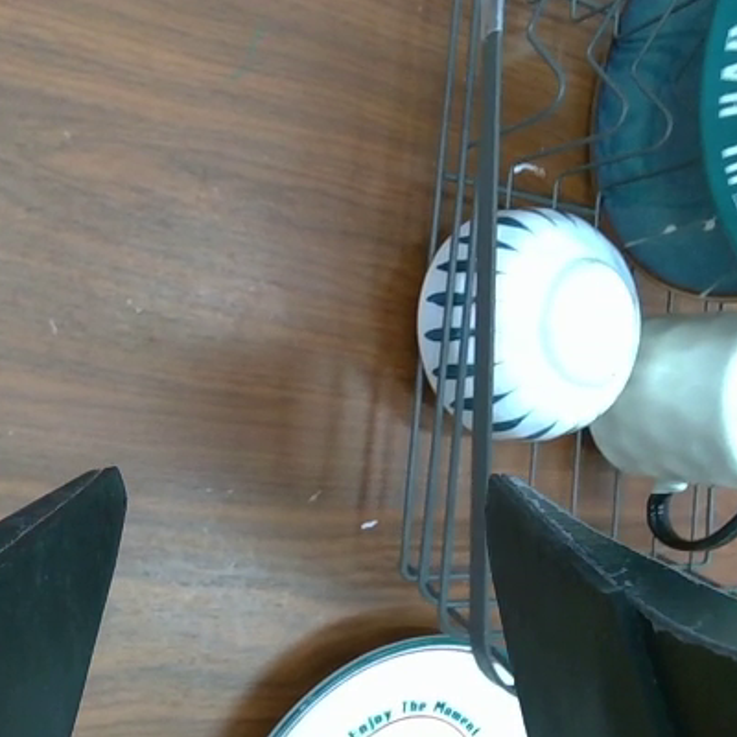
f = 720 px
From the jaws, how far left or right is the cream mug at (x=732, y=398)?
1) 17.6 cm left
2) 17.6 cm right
2
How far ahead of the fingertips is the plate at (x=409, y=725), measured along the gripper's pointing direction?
2.5 cm.
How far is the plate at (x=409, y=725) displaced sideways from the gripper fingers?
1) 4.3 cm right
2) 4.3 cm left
1
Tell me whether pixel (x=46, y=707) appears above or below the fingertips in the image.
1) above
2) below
2
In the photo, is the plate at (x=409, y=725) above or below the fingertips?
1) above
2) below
2
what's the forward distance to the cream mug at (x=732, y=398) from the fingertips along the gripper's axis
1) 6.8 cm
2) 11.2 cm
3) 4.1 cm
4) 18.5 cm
2
